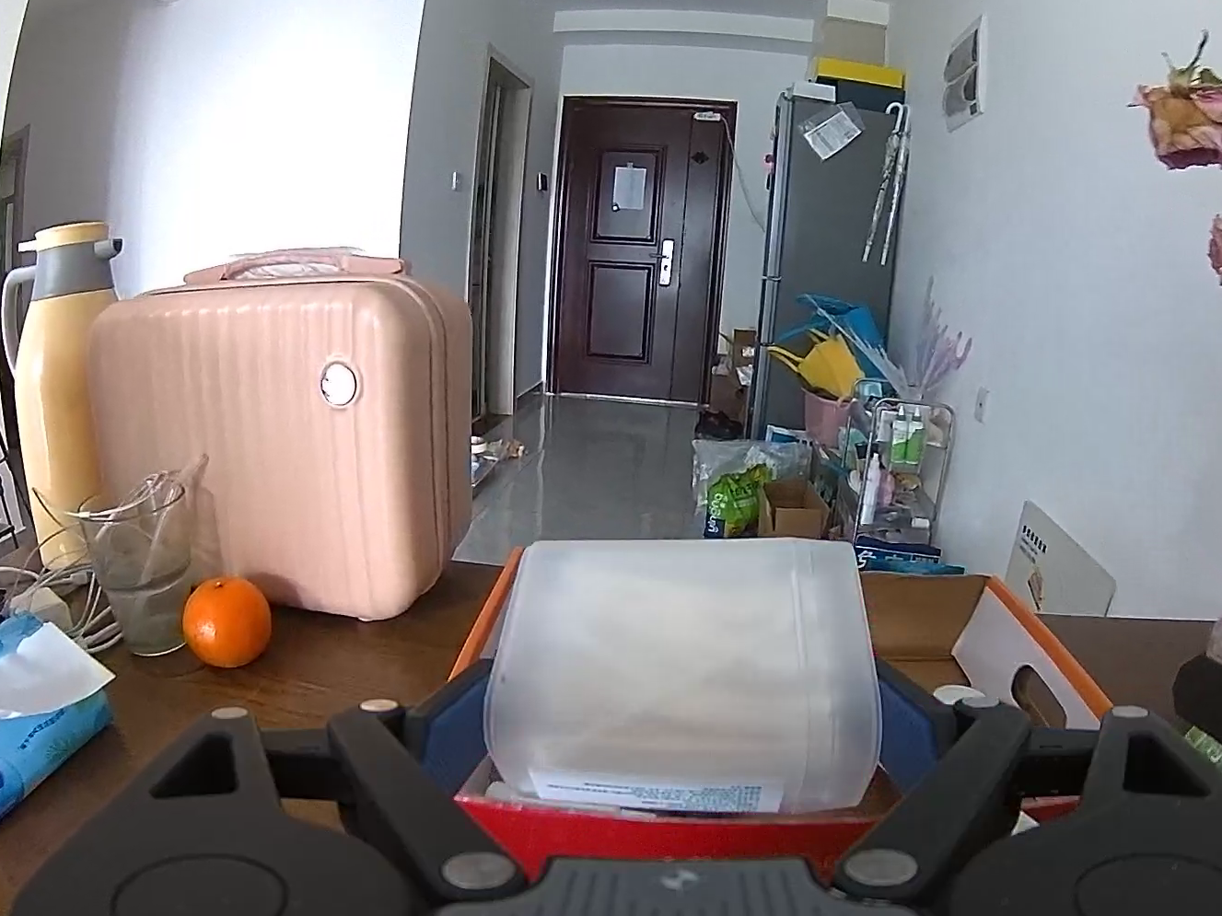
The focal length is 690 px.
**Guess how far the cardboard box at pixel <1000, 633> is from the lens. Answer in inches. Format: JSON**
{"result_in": 16.3}

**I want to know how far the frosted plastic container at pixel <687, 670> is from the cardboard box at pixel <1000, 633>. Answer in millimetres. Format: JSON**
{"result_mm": 356}

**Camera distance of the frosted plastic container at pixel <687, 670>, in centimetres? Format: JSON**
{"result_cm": 13.3}

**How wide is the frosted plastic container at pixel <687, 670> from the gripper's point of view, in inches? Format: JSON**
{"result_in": 3.0}

